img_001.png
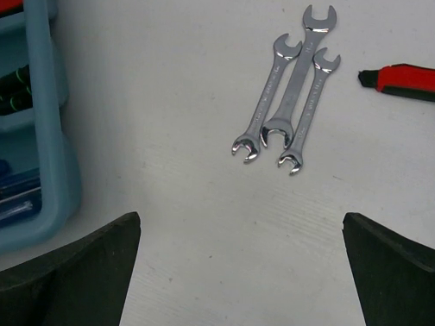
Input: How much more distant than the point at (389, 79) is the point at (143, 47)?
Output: ~80mm
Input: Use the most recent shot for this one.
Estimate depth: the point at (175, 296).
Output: ~330mm
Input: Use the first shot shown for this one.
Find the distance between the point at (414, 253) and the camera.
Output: ~91mm
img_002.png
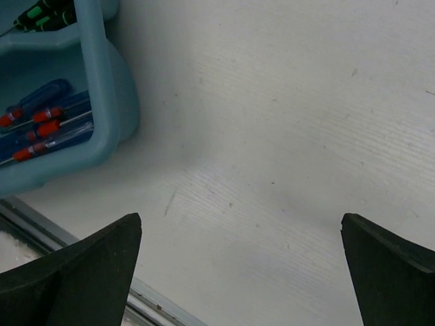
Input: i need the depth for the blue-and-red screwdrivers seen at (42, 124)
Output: ~383mm
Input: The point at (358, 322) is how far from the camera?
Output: ~269mm
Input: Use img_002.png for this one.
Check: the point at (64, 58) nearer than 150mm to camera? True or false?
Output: False
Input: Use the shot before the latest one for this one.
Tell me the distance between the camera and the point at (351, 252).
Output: ~136mm
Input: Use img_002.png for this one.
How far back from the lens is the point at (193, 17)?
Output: ~342mm
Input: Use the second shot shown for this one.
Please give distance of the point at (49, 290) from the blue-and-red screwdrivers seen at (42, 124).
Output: ~344mm
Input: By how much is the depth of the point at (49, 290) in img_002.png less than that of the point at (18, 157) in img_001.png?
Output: 298mm
